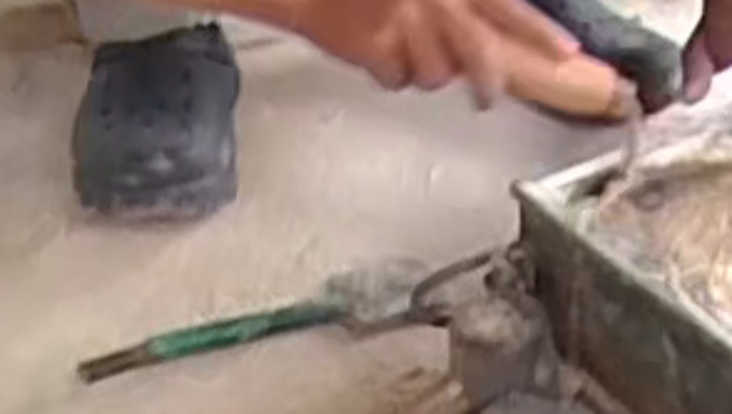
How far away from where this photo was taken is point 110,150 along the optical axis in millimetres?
975

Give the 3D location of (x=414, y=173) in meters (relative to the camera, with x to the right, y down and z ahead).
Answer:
(0.035, -0.024, 1.055)

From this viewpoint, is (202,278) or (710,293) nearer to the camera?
(710,293)

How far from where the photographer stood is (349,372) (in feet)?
2.976

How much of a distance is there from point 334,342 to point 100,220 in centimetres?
18.3

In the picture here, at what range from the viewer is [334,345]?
92.0 centimetres

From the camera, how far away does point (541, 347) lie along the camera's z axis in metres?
0.803

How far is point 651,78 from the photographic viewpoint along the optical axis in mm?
1096

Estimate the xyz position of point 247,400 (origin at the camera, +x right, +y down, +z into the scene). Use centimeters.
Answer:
(-7.0, 11.5, 88.8)

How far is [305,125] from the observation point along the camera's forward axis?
1.100m

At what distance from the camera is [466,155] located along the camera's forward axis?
1.077 m

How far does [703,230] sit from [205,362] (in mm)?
308

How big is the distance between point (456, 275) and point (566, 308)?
0.231 feet

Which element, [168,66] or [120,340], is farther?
[168,66]

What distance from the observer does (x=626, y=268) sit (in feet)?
2.592

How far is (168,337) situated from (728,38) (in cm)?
41.9

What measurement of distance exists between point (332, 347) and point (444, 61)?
0.707 feet

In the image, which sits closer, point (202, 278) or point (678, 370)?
point (678, 370)

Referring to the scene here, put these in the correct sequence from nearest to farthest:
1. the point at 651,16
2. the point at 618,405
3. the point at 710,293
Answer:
the point at 710,293 < the point at 618,405 < the point at 651,16

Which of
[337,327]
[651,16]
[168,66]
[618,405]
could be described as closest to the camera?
[618,405]

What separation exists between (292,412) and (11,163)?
1.025ft

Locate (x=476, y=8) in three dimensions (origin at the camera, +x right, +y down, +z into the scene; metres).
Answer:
(0.060, -0.107, 0.801)

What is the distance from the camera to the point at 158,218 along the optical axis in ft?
3.217
